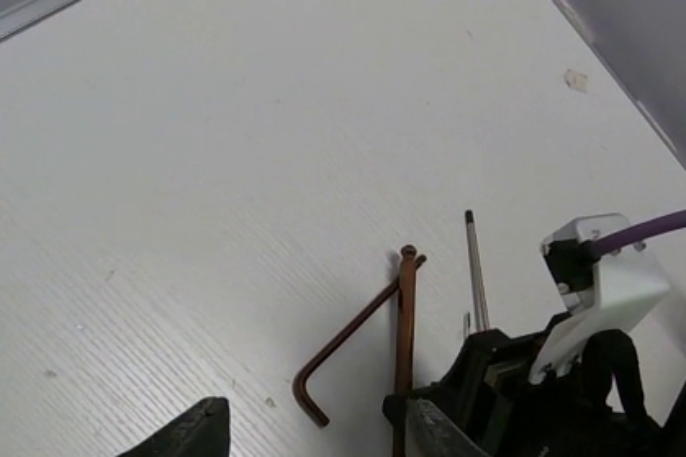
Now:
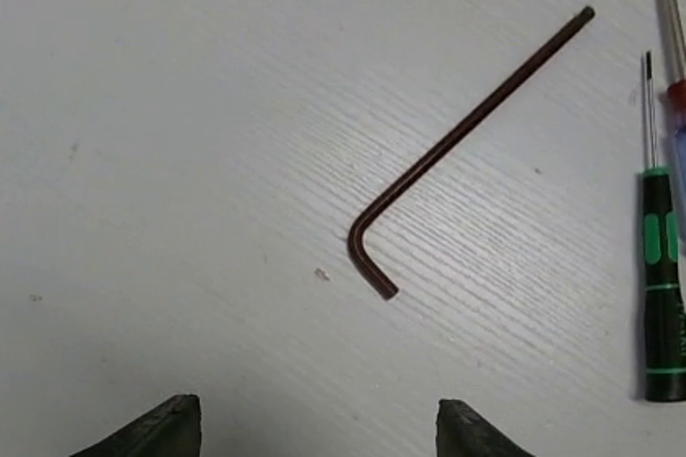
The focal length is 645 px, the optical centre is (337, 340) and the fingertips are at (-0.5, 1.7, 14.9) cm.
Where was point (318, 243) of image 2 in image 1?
[270, 380]
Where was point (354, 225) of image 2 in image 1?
[301, 371]
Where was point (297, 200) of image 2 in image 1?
[261, 348]
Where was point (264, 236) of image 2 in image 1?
[236, 367]
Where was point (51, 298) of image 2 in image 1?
[65, 376]
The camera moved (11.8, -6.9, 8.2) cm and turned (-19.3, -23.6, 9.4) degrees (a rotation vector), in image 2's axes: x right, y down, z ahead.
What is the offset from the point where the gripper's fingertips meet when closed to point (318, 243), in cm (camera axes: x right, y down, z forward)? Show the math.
Same point in image 1: (270, 380)
Lens distortion: small
With the camera's turn undone = (270, 380) rotated by (19.3, 23.6, -9.4) degrees = (535, 140)
Disparity in x = 535 - 318 = 217 px
Pixels from centre = 535 - 337 = 198 px
Depth = (focal length × move right - pixels from centre × move ahead) / disparity = (645 × 11.8 - 198 × 8.2) / 217 = (7611 - 1623.6) / 217 = 5987.4 / 217 = 27.6 cm
Right of the camera = (x - centre x) × depth / focal length = (318 - 337) × 27.6 / 645 = -0.8 cm
Down from the camera = (y - centre y) × depth / focal length = (243 - 340) × 27.6 / 645 = -4.2 cm
Offset = (right, down, depth) - fingertips = (-0.8, -4.2, 27.6) - (-0.5, 1.7, 14.9) = (-0.3, -5.9, 12.7) cm
Between the fingers? no
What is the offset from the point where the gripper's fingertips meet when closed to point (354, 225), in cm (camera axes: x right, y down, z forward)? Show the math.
Same point in image 1: (301, 371)
Lens distortion: small
With the camera's turn undone = (301, 371) rotated by (19.3, 23.6, -9.4) degrees = (570, 123)
Disparity in x = 570 - 354 = 216 px
Pixels from centre = 570 - 337 = 233 px
Depth = (focal length × move right - pixels from centre × move ahead) / disparity = (645 × 11.8 - 233 × 8.2) / 216 = (7611 - 1910.6) / 216 = 5700.4 / 216 = 26.4 cm
Right of the camera = (x - centre x) × depth / focal length = (354 - 337) × 26.4 / 645 = 0.7 cm
Down from the camera = (y - centre y) × depth / focal length = (225 - 340) × 26.4 / 645 = -4.7 cm
Offset = (right, down, depth) - fingertips = (0.7, -4.7, 26.4) - (-0.5, 1.7, 14.9) = (1.2, -6.4, 11.5) cm
Between the fingers? no
